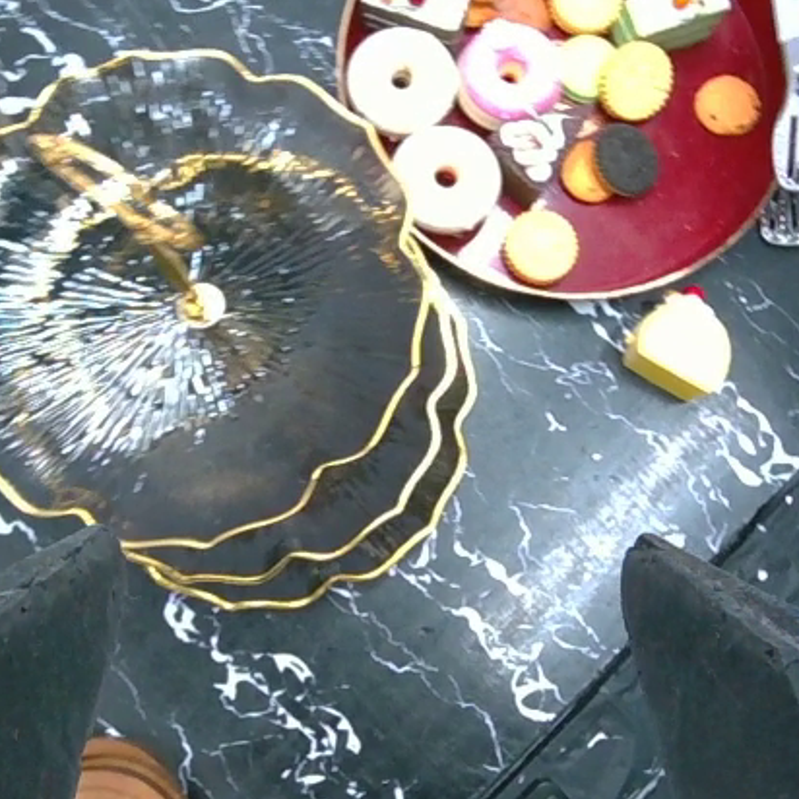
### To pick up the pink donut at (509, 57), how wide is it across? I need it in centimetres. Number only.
6.2

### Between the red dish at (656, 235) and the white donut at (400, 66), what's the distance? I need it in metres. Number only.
0.199

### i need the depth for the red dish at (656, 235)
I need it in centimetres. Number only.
55.4

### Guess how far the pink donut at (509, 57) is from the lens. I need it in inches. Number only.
21.0

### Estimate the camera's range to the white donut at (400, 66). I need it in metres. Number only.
0.531

